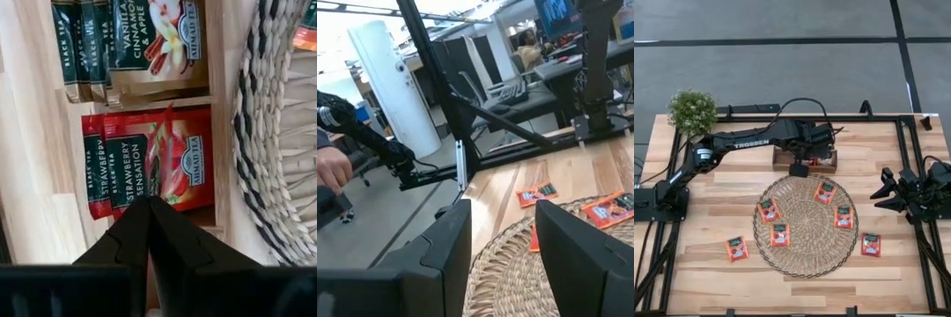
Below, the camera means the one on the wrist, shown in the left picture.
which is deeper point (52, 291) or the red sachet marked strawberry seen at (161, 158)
red sachet marked strawberry seen at (161, 158)
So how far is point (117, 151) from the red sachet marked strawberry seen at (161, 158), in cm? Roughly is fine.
3
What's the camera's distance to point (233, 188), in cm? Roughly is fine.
21
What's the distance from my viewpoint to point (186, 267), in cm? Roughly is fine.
6
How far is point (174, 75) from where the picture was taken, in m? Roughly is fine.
0.16
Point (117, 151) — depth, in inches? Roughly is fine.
6
